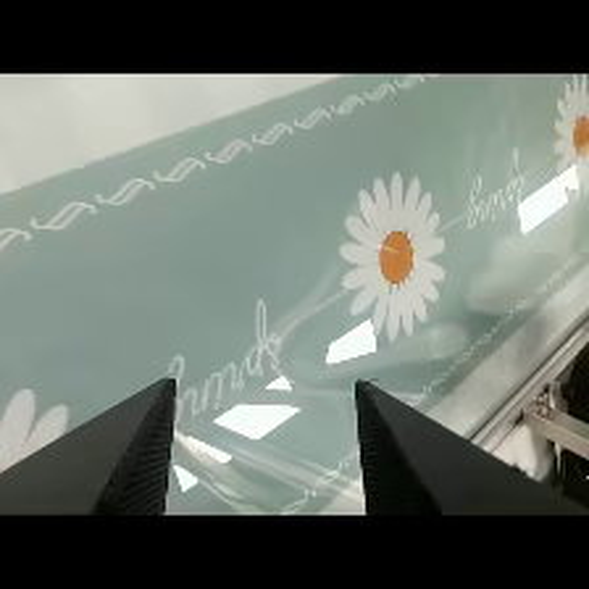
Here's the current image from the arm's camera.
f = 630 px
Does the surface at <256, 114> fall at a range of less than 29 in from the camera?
Yes
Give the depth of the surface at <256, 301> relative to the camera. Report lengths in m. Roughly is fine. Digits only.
0.38
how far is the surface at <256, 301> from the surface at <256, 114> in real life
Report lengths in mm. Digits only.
108
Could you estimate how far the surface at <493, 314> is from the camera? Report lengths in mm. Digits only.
548
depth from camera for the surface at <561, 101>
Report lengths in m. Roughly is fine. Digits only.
0.59
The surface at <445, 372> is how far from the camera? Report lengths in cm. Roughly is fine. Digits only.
51
